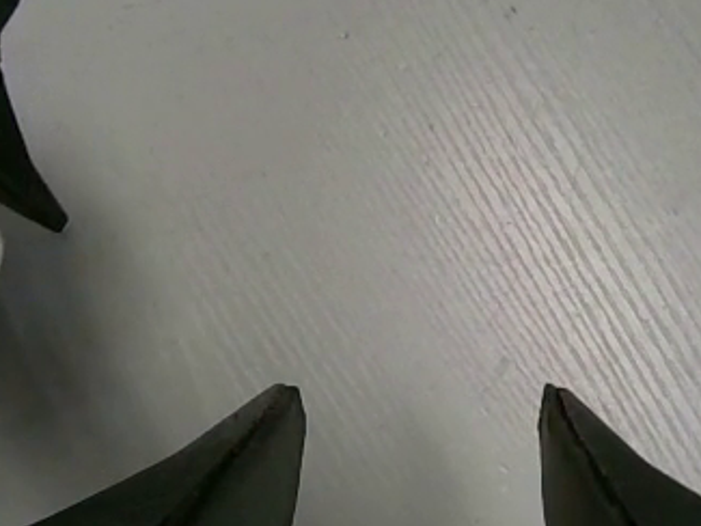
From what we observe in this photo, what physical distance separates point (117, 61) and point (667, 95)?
0.577ft

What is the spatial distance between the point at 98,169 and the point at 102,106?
0.021m

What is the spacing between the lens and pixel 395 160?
267 mm

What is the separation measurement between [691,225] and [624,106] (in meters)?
0.043

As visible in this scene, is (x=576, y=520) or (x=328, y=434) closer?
(x=576, y=520)

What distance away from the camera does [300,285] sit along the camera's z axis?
26.4 centimetres

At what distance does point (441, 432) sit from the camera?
250mm

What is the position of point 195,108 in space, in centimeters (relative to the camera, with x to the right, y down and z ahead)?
(-4.8, -4.8, 27.9)

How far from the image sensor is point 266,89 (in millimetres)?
277

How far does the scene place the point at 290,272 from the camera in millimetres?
265

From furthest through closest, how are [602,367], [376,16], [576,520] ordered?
1. [376,16]
2. [602,367]
3. [576,520]

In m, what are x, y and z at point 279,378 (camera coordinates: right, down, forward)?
(-0.021, 0.035, 0.259)

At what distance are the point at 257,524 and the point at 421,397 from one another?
13.9 centimetres

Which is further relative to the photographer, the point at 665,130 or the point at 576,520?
the point at 665,130

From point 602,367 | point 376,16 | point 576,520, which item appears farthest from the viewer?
point 376,16

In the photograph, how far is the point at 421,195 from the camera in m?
0.264

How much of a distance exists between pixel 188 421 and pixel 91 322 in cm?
4.4

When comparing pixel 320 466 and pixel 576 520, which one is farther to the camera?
pixel 320 466

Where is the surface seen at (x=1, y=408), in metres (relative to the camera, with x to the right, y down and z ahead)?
(-0.106, 0.045, 0.269)

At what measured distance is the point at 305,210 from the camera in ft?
0.879

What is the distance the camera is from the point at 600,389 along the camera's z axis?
0.805 feet

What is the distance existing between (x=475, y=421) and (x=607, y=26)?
0.132 meters

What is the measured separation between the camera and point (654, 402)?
243mm
